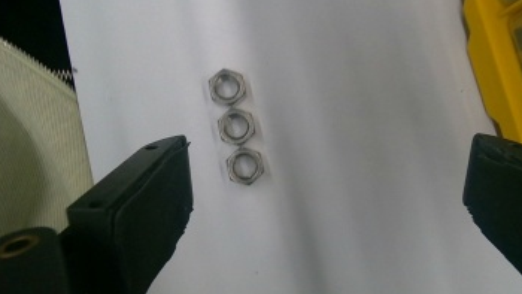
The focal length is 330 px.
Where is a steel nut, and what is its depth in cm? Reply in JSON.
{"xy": [228, 90], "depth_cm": 20.5}
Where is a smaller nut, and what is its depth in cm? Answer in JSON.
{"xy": [245, 166], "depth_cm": 20.1}
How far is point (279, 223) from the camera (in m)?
0.20
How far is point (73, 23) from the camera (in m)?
0.20
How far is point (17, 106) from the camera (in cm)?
20.7
